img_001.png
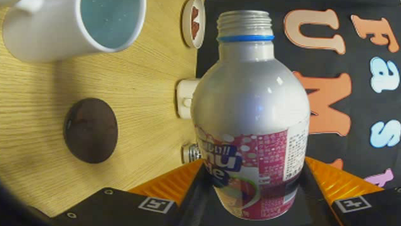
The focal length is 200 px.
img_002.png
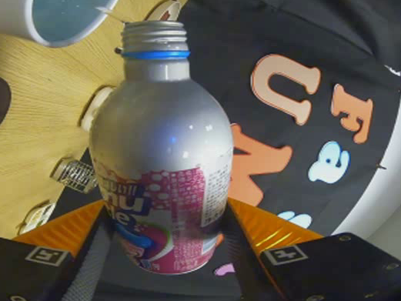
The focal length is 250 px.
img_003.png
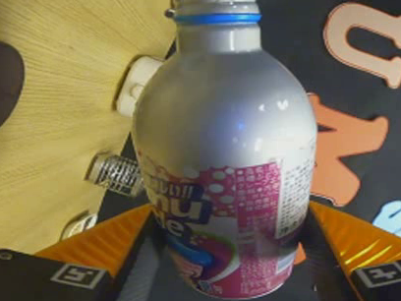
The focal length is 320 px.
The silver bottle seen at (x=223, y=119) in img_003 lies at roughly 8.9 cm from the camera.
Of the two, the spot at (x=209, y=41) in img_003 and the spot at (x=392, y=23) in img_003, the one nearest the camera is the spot at (x=209, y=41) in img_003.
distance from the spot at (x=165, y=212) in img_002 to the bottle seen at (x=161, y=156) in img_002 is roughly 3.2 cm
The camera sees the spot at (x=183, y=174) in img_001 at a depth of 12.8 cm.
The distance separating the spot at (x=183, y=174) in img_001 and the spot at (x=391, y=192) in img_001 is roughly 12.1 cm.
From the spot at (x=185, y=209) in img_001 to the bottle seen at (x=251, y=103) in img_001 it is 6.9 cm.
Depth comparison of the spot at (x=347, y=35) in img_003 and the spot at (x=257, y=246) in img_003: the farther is the spot at (x=347, y=35) in img_003.
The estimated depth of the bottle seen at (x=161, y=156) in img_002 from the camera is 9.2 cm.
